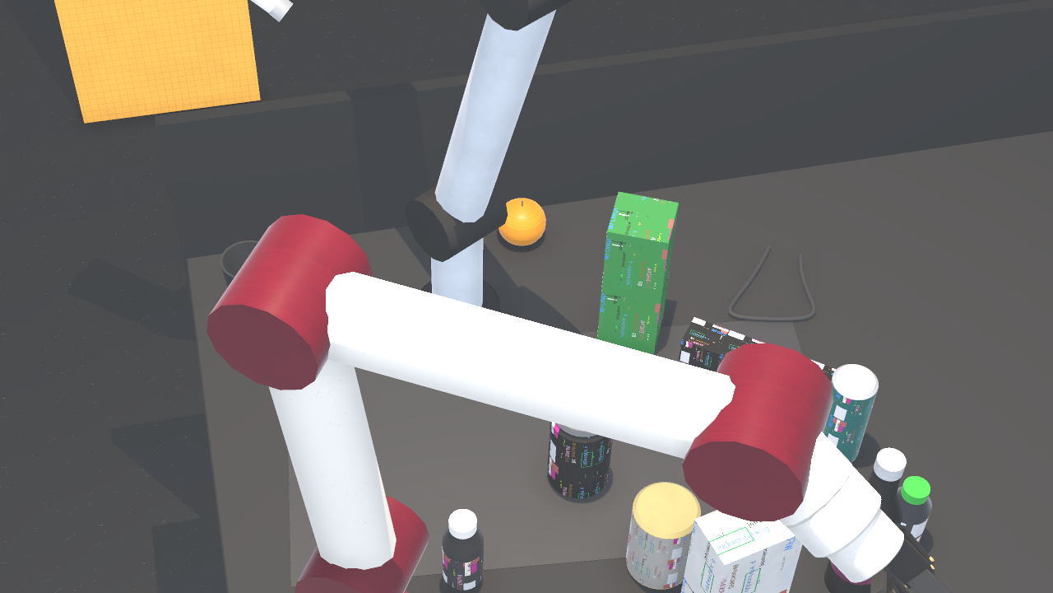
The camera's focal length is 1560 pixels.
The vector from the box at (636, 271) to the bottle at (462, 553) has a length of 0.41 m.
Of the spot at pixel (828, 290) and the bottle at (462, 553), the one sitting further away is the spot at pixel (828, 290).
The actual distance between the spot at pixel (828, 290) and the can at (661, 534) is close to 0.54 m.
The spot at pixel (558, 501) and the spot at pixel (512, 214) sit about 0.42 m from each other.
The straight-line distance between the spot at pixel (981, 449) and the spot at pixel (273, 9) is 1.05 m.
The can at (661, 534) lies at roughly 1.67 m from the camera.
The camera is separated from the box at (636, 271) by 1.87 m.
